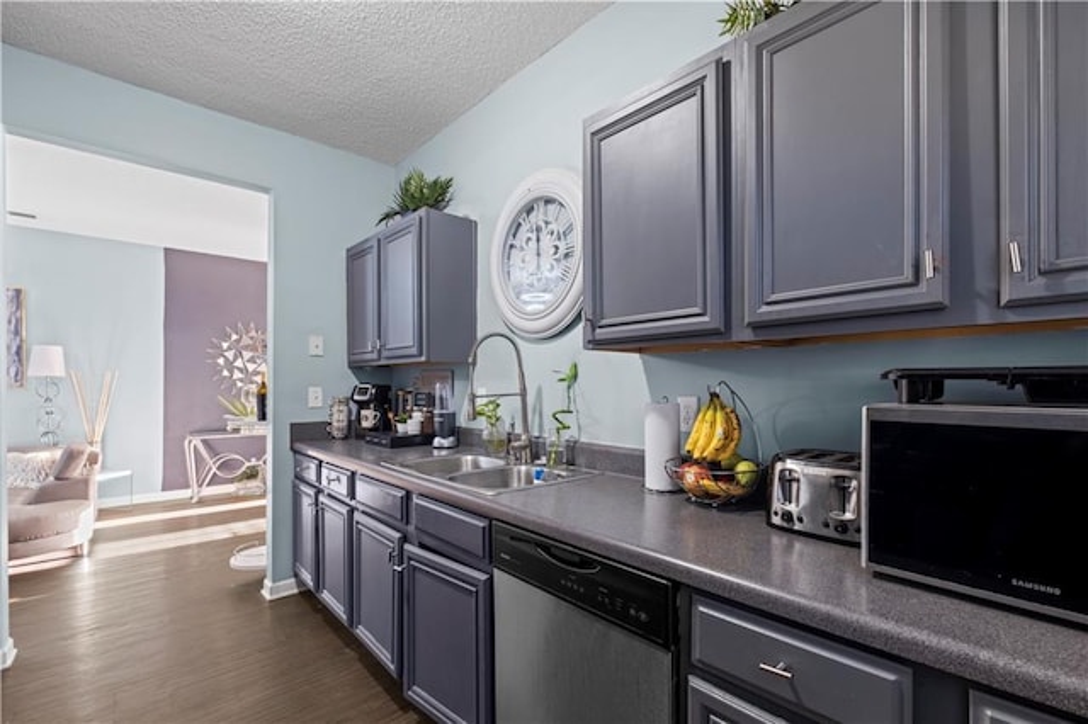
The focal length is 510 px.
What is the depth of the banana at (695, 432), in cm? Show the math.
Edge pixels: (705, 403), (688, 455)
Actual span ≈ 15.5 cm
Span in the image = √((705 - 688)² + (455 - 403)²) = 55 px
Distance from the camera = focal length × actual span / span in the image = 510 × 15.5 / 55 = 143.7 cm
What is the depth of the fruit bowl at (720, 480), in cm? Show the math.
Edge pixels: (669, 476), (762, 476)
Actual span ≈ 24.3 cm
Span in the image = 762 - 669 = 93 px
Distance from the camera = focal length × actual span / span in the image = 510 × 24.3 / 93 = 133.3 cm
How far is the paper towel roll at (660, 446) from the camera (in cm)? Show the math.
Edge pixels: (662, 402), (662, 492)
Actual span ≈ 27.8 cm
Span in the image = 492 - 402 = 90 px
Distance from the camera = focal length × actual span / span in the image = 510 × 27.8 / 90 = 157.5 cm
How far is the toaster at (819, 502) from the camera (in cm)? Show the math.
Edge pixels: (813, 448), (814, 536)
Actual span ≈ 19.1 cm
Span in the image = √((814 - 813)² + (536 - 448)²) = 88 px
Distance from the camera = focal length × actual span / span in the image = 510 × 19.1 / 88 = 110.7 cm
